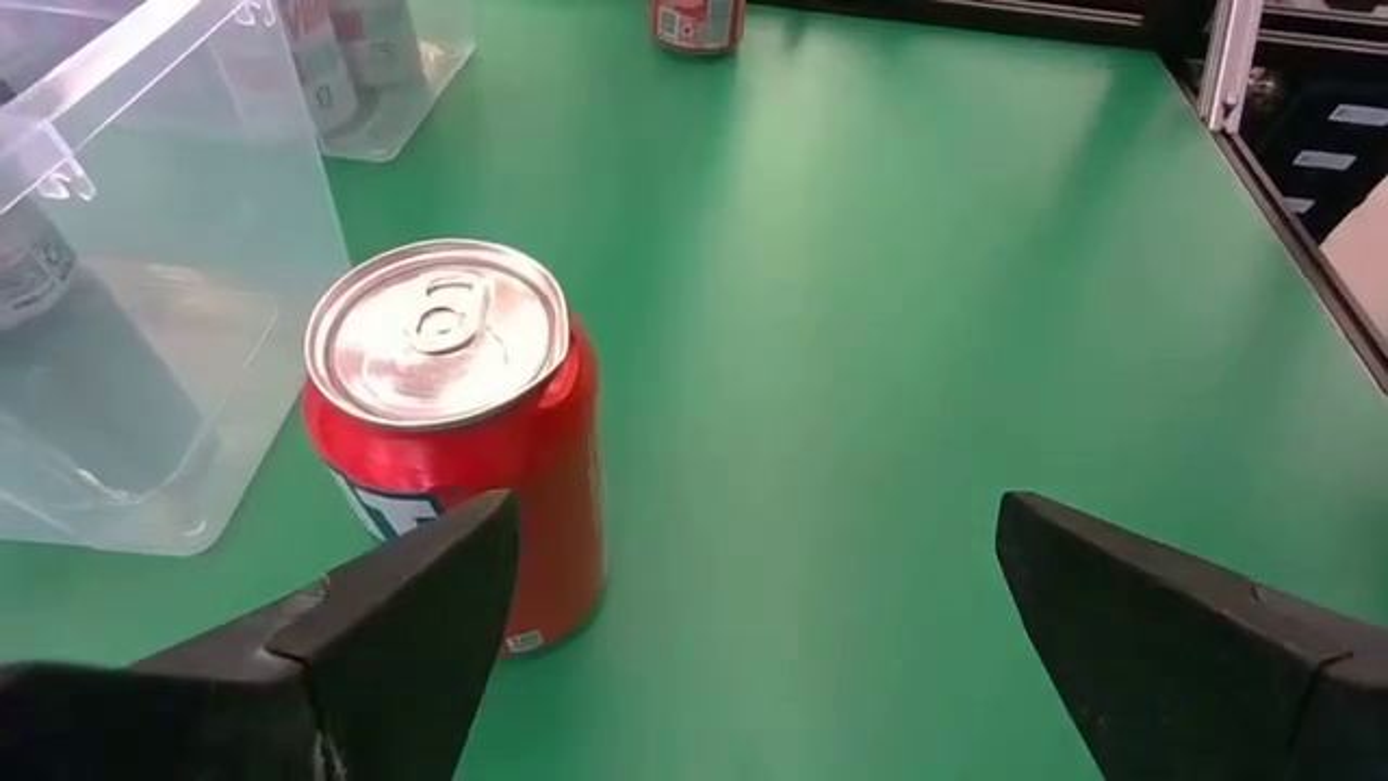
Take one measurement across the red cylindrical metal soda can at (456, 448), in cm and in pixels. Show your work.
True size ≈ 5.5 cm
Edges: (321, 453), (594, 443)
Size in the image = √((594 - 321)² + (453 - 443)²) = 273 px
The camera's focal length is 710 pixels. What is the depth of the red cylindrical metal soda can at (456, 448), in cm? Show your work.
Distance from the camera = focal length × true size / size in the image = 710 × 5.5 / 273 = 14.3 cm
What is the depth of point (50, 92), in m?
0.152
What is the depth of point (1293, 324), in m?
0.351
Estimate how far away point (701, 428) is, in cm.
28.2
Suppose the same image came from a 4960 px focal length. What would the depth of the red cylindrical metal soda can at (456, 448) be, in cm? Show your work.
Distance from the camera = focal length × true size / size in the image = 4960 × 5.5 / 273 = 99.9 cm
